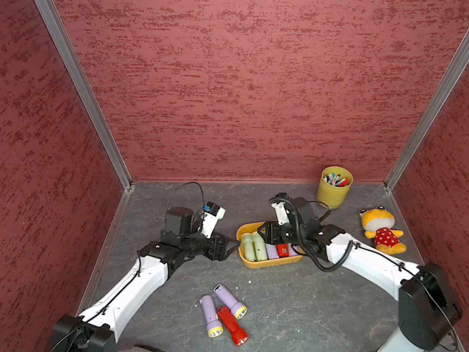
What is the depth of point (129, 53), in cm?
84.5
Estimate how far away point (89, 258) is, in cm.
98.6
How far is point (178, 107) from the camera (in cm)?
98.3
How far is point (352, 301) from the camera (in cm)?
90.6
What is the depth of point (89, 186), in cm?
98.4
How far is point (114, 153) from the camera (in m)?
1.115
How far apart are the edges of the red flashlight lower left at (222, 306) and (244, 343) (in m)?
0.121
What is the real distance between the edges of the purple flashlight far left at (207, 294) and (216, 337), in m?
0.128
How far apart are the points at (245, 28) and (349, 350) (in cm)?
97.6
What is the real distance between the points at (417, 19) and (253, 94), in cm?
50.6
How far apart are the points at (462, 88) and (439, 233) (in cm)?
47.6
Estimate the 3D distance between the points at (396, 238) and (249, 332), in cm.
61.1
